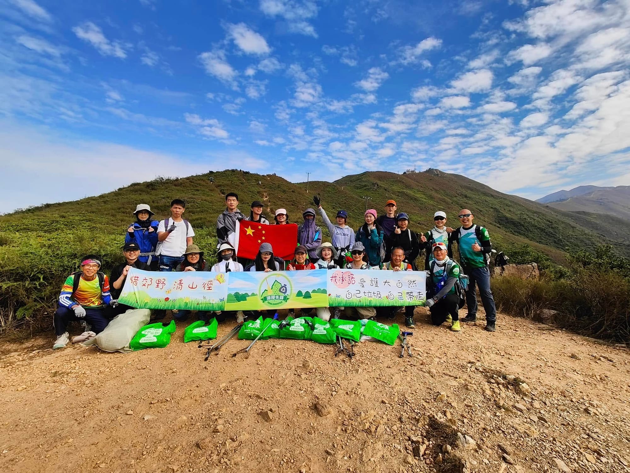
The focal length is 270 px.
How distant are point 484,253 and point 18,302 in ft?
28.9

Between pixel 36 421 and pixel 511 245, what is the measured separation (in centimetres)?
4936

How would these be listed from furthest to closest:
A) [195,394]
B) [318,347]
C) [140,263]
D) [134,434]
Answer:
[140,263], [318,347], [195,394], [134,434]

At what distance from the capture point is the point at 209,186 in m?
36.1

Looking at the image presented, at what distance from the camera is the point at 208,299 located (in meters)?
5.14

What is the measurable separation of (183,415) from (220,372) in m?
0.79

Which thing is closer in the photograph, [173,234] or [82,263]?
[82,263]

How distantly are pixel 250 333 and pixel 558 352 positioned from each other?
16.8 ft

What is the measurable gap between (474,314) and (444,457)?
13.1 feet

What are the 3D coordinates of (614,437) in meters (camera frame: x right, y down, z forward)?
(2.89, 1.94, 2.62)

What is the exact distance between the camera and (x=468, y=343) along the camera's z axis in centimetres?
470

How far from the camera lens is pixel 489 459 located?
7.80ft

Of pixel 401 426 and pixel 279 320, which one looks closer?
pixel 401 426

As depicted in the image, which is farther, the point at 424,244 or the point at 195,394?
the point at 424,244

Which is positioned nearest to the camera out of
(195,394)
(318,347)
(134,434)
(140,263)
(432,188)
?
(134,434)

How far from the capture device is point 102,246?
21.1ft

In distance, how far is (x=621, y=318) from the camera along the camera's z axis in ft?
16.3

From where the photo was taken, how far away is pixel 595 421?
2.83 m

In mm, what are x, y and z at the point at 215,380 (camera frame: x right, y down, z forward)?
(-1302, 1888, 3543)

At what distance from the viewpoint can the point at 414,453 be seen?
2477 millimetres

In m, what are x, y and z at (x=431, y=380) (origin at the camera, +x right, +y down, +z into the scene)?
(1.54, 1.90, 3.57)

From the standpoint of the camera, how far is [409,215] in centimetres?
5028

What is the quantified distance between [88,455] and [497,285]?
27.8 ft
